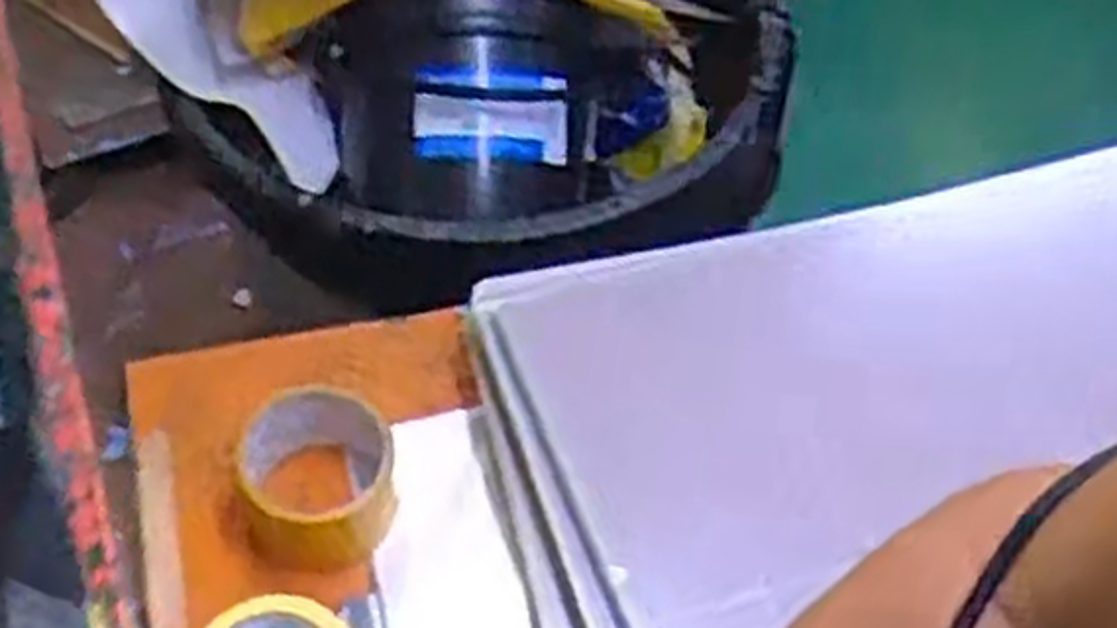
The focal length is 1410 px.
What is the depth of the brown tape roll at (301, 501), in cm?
78.8
